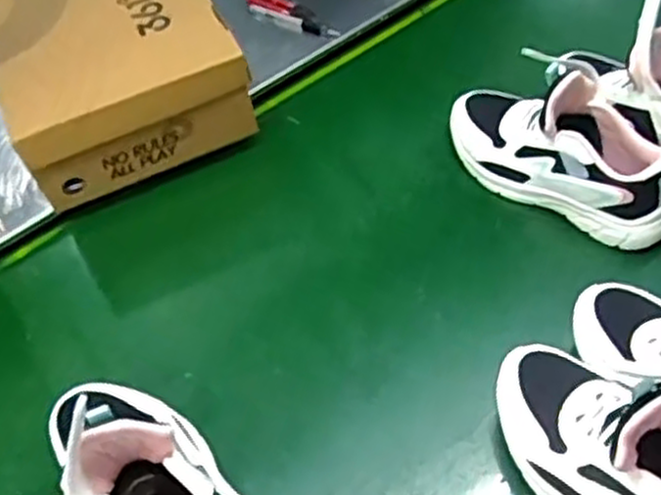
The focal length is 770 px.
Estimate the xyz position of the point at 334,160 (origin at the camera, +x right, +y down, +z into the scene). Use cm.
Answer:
(0.5, -9.9, 87.5)

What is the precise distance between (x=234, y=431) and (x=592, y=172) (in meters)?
0.414

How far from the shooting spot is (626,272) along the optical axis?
741 mm

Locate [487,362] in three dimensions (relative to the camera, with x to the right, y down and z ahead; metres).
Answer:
(0.145, 0.106, 0.703)

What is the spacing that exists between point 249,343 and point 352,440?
5.31 inches

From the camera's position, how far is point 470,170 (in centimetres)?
83.9

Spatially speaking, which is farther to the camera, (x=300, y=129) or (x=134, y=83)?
(x=300, y=129)

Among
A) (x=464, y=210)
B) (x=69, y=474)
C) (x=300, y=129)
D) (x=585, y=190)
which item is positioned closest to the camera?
(x=69, y=474)

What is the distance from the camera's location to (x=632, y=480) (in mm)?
517

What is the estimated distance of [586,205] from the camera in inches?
29.63

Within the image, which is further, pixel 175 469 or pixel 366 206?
pixel 366 206

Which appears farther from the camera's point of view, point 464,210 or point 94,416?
point 464,210

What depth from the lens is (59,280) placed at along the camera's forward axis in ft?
2.729

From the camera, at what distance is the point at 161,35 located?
824mm

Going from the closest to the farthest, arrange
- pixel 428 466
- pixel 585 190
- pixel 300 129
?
pixel 428 466, pixel 585 190, pixel 300 129

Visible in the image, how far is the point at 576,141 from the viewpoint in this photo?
72.8 cm

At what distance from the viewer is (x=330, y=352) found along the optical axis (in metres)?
0.723

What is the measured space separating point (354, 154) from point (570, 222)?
0.848 feet

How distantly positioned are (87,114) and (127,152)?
62mm

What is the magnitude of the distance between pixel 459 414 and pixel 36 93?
20.53 inches

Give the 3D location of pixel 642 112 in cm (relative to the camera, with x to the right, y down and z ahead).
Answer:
(32.4, -14.0, 77.0)

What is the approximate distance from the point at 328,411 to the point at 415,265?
7.02 inches

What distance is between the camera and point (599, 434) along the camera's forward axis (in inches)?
22.14
